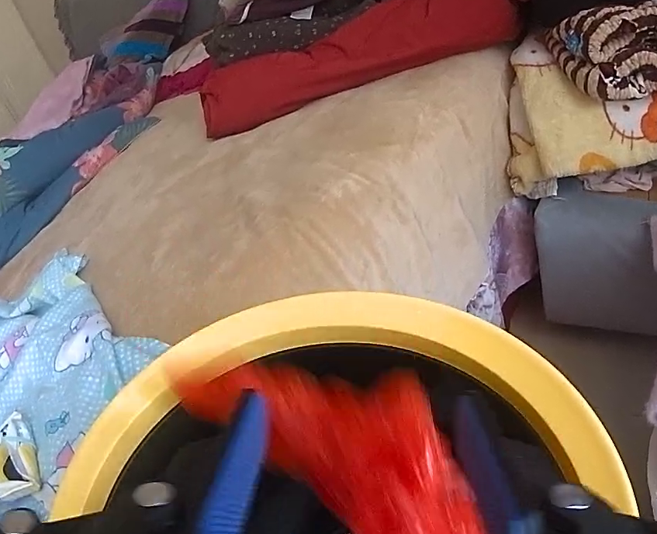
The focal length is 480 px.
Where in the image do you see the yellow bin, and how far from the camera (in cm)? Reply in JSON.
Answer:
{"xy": [508, 363], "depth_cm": 19.2}

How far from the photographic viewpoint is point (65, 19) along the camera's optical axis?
1856 mm

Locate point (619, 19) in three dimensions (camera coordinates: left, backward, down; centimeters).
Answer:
(-31.6, -40.4, -28.2)

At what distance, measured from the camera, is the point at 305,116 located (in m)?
0.630

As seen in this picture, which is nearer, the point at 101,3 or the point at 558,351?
the point at 558,351

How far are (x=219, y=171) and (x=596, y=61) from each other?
19.44 inches

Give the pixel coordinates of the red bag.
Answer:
(389, 459)

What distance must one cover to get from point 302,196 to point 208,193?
177mm

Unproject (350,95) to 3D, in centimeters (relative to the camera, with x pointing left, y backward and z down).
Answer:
(-2.8, -61.5, -23.1)

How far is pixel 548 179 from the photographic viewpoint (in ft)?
1.954

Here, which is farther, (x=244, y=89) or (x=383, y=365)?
(x=244, y=89)

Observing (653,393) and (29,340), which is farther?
(29,340)

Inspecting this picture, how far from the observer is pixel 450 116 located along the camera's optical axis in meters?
0.540

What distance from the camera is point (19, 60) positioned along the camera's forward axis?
2376mm

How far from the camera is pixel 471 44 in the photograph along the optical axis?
0.593 meters

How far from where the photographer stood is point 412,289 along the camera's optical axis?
470 mm

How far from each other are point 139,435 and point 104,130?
1034 mm

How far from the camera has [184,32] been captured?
4.930ft

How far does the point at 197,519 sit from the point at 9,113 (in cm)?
323.4
